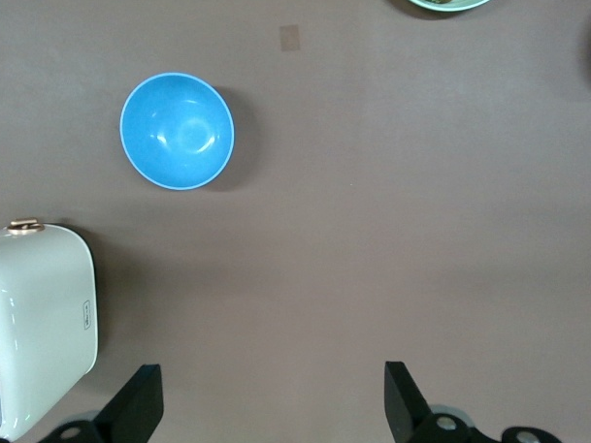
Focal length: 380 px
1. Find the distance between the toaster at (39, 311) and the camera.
0.425 meters.
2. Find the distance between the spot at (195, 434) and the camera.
0.598 meters.
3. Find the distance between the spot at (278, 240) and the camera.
0.529 meters.
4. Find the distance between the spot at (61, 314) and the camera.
0.462 meters.
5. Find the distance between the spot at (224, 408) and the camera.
0.587 meters.
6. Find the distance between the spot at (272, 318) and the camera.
0.554 meters.
